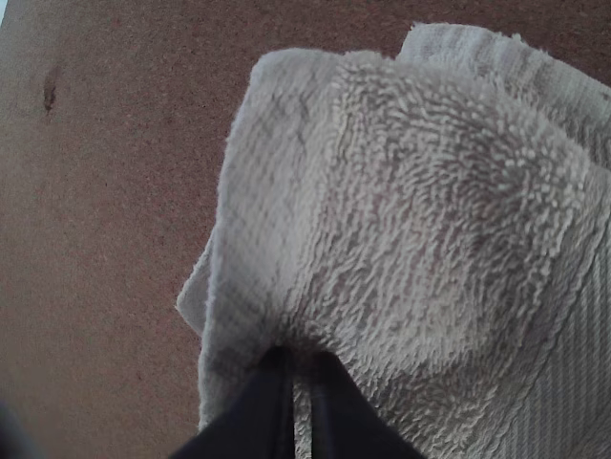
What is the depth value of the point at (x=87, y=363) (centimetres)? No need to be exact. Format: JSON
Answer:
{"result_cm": 25}
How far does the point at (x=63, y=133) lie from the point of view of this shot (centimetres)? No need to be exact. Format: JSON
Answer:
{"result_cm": 23}
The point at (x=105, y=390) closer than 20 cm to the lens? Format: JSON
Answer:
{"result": false}
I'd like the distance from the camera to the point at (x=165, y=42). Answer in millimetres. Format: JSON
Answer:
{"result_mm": 184}
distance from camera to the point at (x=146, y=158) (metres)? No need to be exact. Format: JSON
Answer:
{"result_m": 0.20}
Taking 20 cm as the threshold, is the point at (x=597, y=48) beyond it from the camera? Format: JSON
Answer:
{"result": false}
